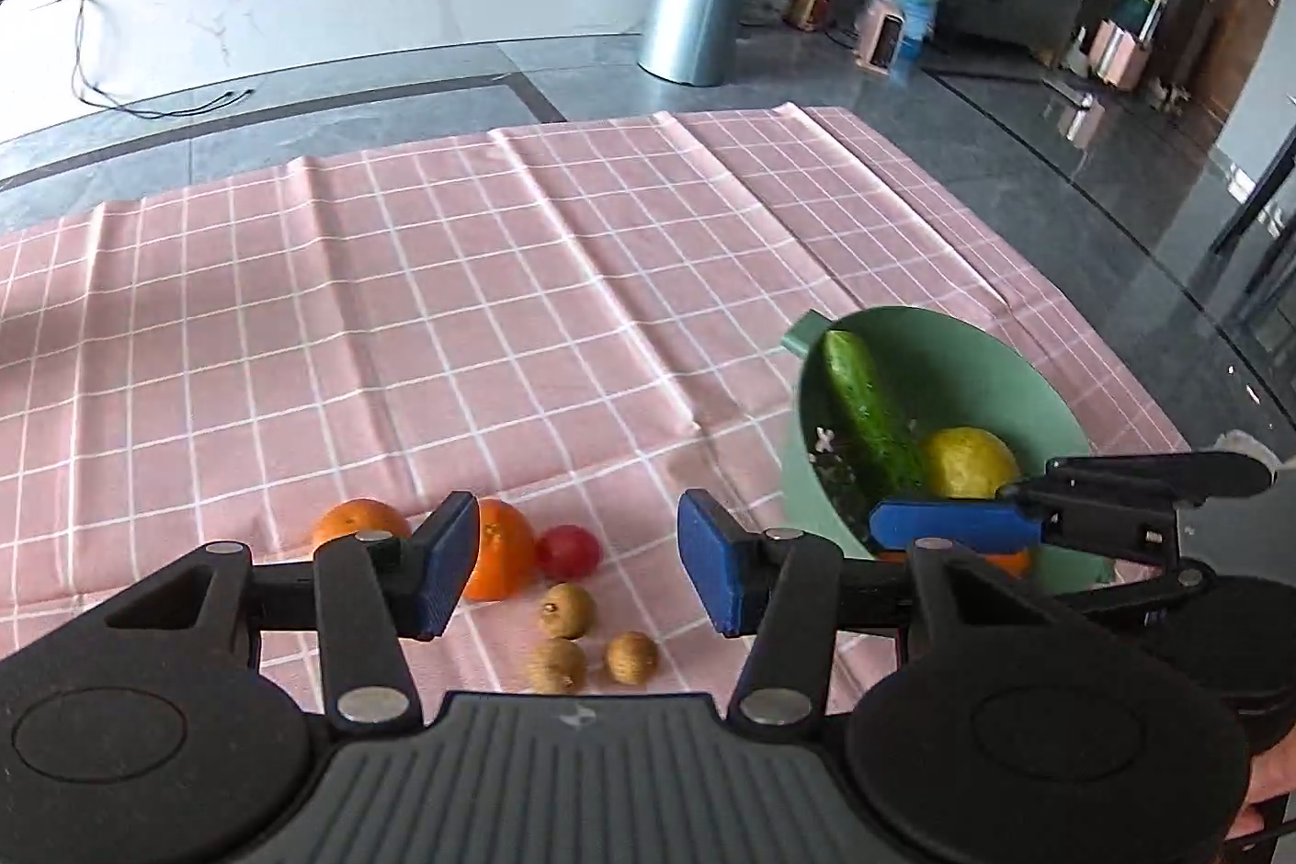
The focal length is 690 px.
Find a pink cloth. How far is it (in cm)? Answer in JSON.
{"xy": [551, 320], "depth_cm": 43.7}
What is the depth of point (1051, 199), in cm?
168.4
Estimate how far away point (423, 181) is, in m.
0.527
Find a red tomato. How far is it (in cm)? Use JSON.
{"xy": [571, 552], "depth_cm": 30.6}
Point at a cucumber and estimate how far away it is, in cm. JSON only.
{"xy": [882, 449], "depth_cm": 31.9}
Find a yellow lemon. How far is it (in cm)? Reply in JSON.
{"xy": [969, 460], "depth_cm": 32.3}
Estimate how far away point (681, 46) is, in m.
1.610
